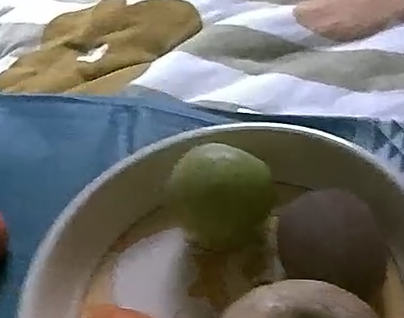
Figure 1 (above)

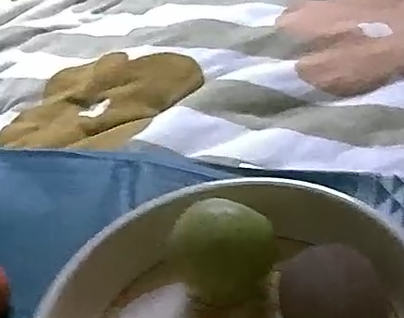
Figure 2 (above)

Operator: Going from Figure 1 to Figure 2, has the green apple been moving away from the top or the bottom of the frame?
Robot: The top.
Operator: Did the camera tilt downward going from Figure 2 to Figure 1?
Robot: Yes.
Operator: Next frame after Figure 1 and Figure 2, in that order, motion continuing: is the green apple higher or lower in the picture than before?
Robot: Lower.
